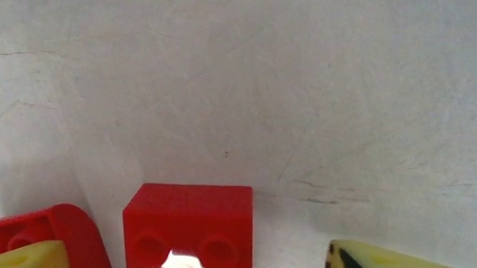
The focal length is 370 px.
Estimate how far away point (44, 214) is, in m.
0.096
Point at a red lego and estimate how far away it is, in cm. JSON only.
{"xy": [187, 232], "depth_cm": 8.9}
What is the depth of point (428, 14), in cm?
8.9
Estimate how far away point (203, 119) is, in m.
0.102
